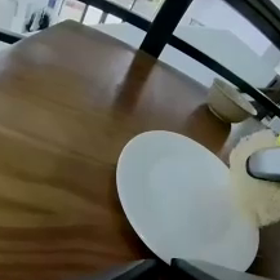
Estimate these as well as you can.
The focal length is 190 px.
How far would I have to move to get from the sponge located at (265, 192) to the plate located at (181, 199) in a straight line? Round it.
8 cm

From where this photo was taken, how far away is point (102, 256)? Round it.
11 cm

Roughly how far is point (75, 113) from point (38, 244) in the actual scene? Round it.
13 cm

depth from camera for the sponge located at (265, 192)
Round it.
15 cm

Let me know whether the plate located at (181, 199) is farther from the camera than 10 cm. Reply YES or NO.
YES

